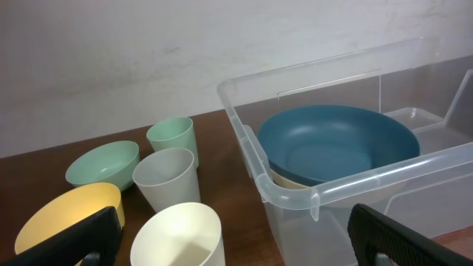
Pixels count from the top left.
Query: Hit the white cup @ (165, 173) sideways toward the farthest side edge of the frame. Which way is that, left or right?
Result: Right
Query: In normalised coordinates running from -1 at the left edge to +1 at the right edge, is the white cup's horizontal coordinate positive or negative?
Result: Negative
